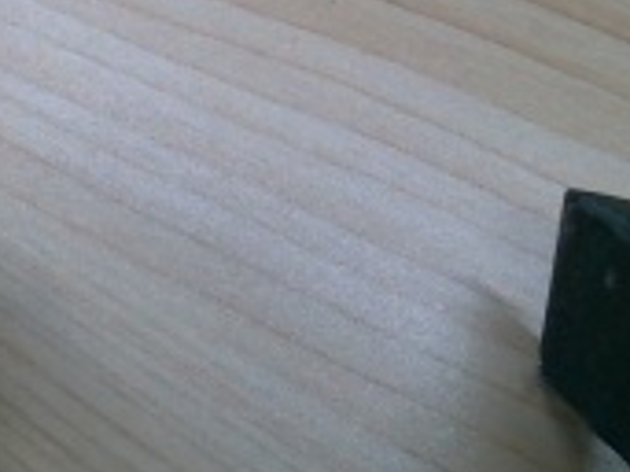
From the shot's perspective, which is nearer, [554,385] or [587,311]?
[587,311]

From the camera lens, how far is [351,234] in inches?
4.56

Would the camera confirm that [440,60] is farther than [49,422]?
Yes

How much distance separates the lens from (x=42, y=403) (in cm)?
9.9

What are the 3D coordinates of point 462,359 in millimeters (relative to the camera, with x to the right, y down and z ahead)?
(18, 16, 111)

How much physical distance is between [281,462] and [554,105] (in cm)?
7.0

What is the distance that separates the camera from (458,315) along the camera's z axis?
113 mm

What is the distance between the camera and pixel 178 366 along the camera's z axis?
10.4 cm

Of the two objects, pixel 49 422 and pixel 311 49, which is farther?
pixel 311 49

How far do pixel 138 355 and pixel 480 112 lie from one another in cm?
6.4

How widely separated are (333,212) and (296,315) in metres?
0.02

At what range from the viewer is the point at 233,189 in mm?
116

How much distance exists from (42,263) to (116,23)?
0.141 feet

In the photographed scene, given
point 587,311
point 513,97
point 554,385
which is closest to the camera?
point 587,311

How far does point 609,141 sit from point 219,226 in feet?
0.20

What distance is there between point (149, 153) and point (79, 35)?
0.082 ft

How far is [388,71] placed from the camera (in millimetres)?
129

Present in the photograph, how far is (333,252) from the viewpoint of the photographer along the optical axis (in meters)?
0.11

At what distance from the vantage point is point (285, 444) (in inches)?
4.02

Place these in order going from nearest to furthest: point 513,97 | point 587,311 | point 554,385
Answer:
point 587,311 < point 554,385 < point 513,97

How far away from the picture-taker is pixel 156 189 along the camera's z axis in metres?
0.11

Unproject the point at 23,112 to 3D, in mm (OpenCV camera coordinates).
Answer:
(-44, -19, 116)

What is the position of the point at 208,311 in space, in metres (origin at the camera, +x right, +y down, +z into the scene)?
(-0.015, 0.010, 0.108)
